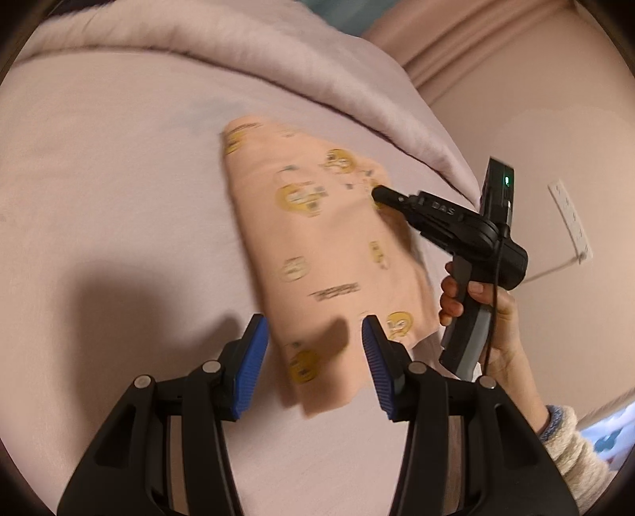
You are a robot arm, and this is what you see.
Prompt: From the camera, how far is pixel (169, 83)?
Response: 16.7 centimetres.

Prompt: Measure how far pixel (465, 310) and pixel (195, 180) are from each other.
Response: 24.3 centimetres.

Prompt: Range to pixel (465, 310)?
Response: 18.4 centimetres.

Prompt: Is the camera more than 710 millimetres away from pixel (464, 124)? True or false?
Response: True.

